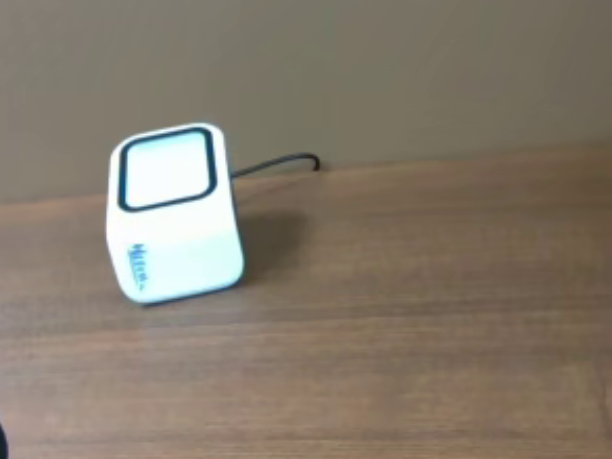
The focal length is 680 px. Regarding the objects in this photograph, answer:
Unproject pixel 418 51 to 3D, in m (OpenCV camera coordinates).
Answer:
(0.097, -0.153, 0.571)

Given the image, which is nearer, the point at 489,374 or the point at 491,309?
the point at 489,374

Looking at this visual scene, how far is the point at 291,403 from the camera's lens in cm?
37.2

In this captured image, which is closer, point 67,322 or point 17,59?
point 67,322

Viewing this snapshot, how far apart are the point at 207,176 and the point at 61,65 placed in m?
0.231

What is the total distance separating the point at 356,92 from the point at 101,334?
29.6 centimetres

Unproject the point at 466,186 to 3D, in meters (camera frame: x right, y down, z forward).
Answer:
(0.134, -0.036, 0.557)

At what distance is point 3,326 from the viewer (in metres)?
0.496

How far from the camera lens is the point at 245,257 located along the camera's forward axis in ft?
1.709

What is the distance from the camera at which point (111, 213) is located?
47.9cm

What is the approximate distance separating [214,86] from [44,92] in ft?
0.537

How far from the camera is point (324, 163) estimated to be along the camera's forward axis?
63.6cm

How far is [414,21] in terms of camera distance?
0.559 meters

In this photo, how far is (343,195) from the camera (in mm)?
587

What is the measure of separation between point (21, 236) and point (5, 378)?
215mm

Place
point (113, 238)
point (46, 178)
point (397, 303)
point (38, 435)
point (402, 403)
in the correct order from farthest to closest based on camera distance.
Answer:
point (46, 178)
point (113, 238)
point (397, 303)
point (38, 435)
point (402, 403)

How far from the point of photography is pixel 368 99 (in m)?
0.599

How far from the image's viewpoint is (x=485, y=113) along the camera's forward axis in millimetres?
591

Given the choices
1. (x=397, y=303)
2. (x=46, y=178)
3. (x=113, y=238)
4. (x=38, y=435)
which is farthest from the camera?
(x=46, y=178)

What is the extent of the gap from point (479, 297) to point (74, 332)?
0.896 feet

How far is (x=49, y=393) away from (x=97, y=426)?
0.175ft

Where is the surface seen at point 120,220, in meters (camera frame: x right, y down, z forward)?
(-0.127, -0.007, 0.472)
